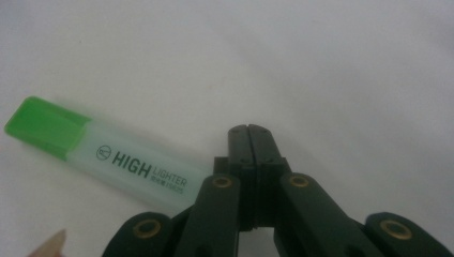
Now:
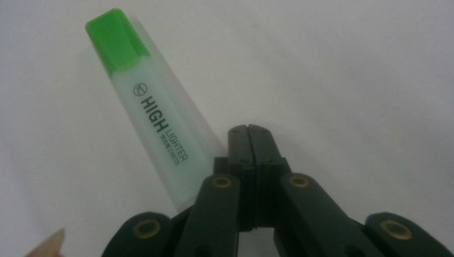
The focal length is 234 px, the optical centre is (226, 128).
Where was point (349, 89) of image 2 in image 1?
[303, 153]
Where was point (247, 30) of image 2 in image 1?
[201, 90]
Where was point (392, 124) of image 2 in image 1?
[346, 191]
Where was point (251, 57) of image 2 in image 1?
[204, 119]
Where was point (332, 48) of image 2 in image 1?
[286, 109]
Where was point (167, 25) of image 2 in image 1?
[120, 85]
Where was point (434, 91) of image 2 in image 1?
[385, 153]
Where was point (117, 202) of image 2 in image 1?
out of view
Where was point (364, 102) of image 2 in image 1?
[318, 167]
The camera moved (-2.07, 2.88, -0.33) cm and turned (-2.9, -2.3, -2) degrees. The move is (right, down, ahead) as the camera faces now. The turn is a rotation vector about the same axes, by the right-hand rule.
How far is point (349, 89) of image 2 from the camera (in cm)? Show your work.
Match in image 1: (303, 153)
Lens distortion: small
Without the rotation = (303, 153) rotated by (2.9, 2.3, 2) degrees = (312, 144)
Disparity in y = 144 - 89 = 55 px
Pixels from centre = 144 - 128 = 16 px
Depth = (focal length · move down - pixels from centre · move ahead) / disparity = (234 · 2.88 - 16 · (-0.33)) / 55 = (673.92 - (-5.28)) / 55 = 679.2 / 55 = 12.3 cm
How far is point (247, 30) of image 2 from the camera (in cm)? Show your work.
Match in image 1: (201, 90)
Lens distortion: small
Without the rotation = (201, 90) rotated by (2.9, 2.3, 2) degrees = (212, 77)
Disparity in y = 77 - 30 = 47 px
Pixels from centre = 77 - 128 = -51 px
Depth = (focal length · move down - pixels from centre · move ahead) / disparity = (234 · 2.88 - (-51) · (-0.33)) / 47 = (673.92 - 16.83) / 47 = 657.09 / 47 = 14.0 cm
